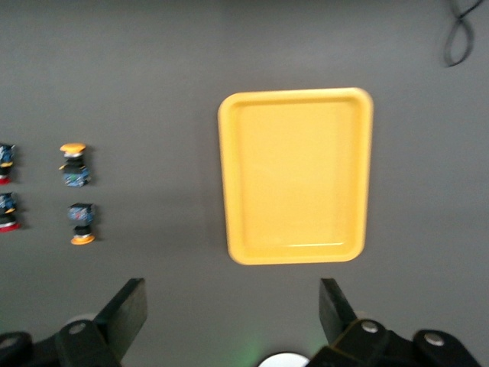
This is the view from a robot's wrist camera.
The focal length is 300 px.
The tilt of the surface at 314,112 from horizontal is 1°.
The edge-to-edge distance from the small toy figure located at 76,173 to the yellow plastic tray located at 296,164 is 258 millimetres.
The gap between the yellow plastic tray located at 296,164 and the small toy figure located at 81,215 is 274 millimetres.
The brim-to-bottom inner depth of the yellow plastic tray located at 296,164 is 26 millimetres.
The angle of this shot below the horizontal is 74°.
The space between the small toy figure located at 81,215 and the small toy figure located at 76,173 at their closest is 41 millimetres.
